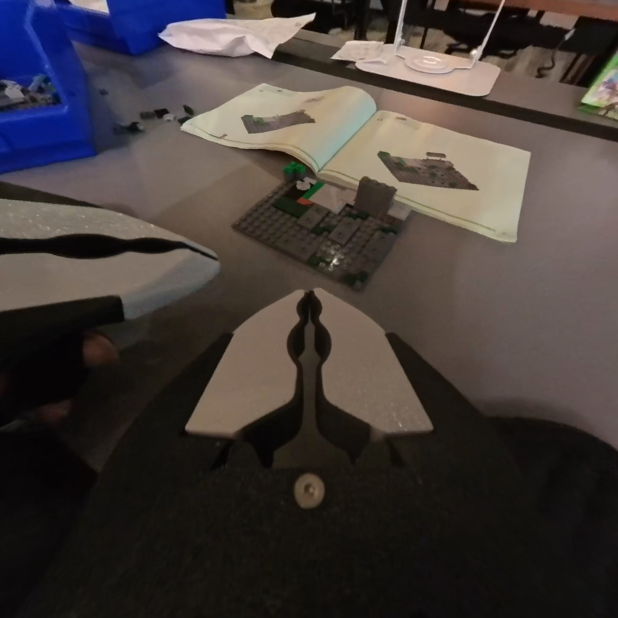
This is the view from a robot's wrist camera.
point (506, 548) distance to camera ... 4.3 centimeters
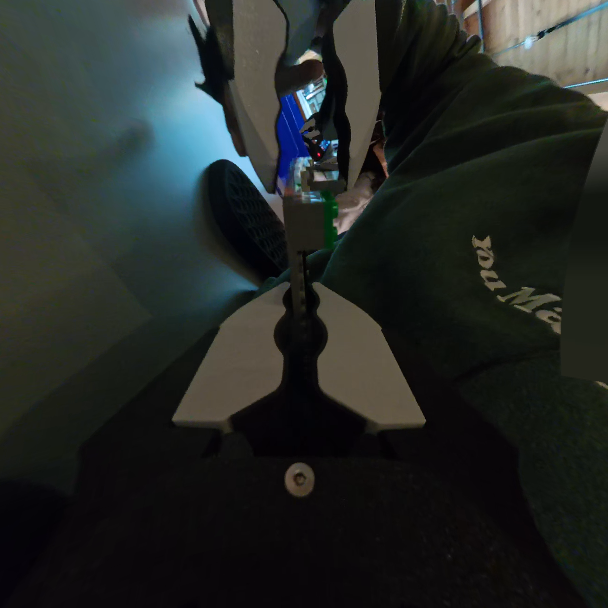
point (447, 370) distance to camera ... 12.5 centimeters
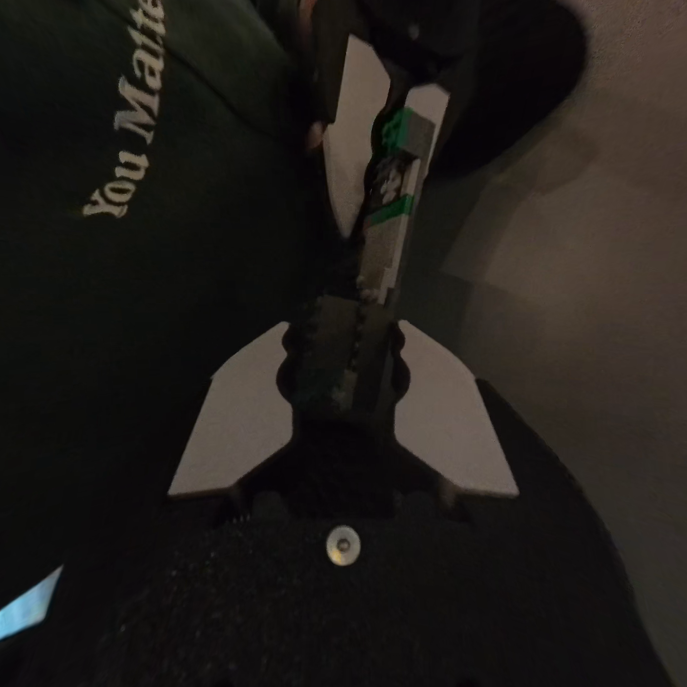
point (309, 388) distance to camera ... 14.7 centimeters
